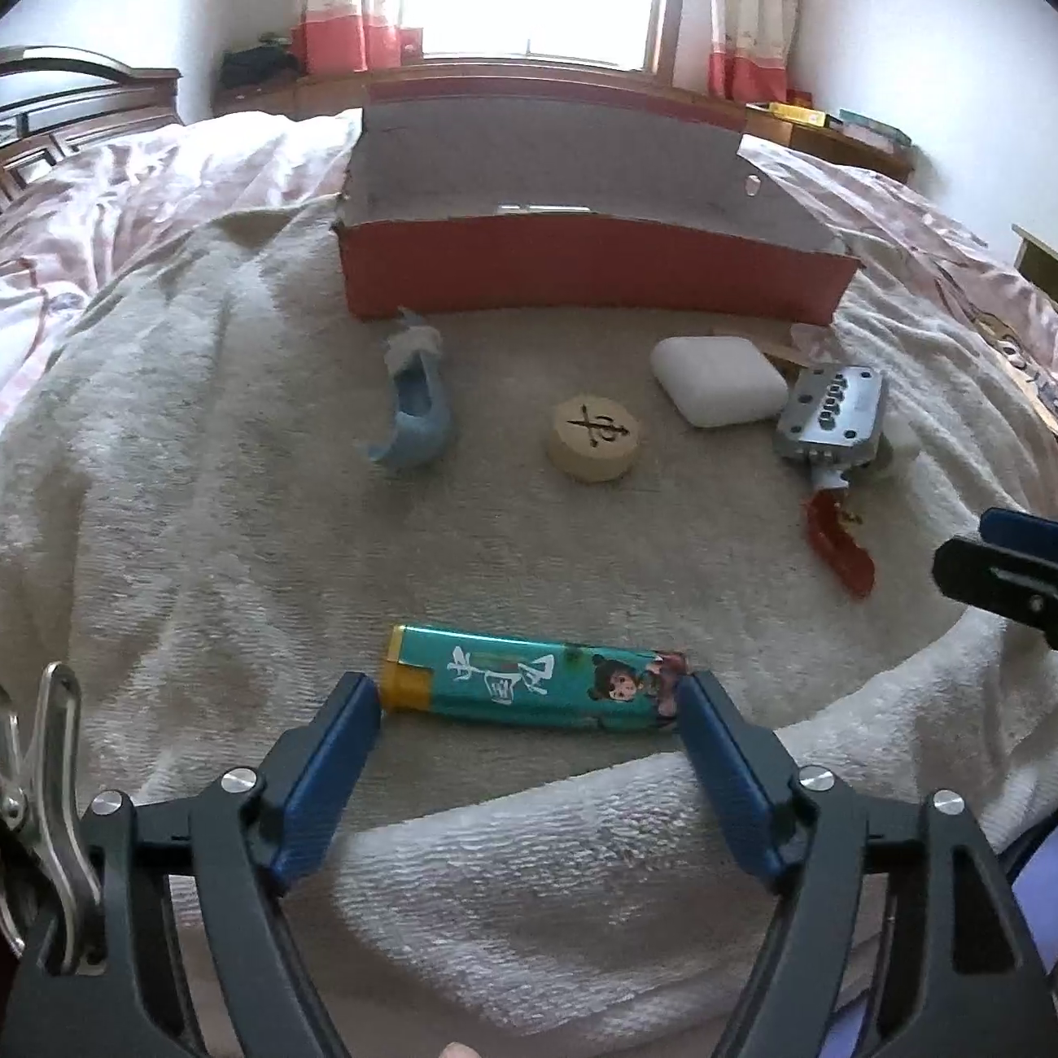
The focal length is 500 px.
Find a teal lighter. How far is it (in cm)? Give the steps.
Location: (531, 682)
Opposite edges: (527, 726), (536, 642)
Span in pixels = sqrt((536 - 527)^2 + (726 - 642)^2) = 84 px
Real span ≈ 2.1 cm
Distance = focal length * real span / span in pixels = 500 * 2.1 / 84 = 12.5 cm
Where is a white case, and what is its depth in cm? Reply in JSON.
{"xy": [719, 379], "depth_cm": 17.4}
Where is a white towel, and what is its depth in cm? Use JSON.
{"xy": [206, 530], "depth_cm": 13.5}
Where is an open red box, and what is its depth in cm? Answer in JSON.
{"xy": [588, 269], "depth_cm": 19.8}
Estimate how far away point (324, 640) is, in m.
0.128
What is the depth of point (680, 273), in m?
0.206
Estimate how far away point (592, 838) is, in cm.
9.2
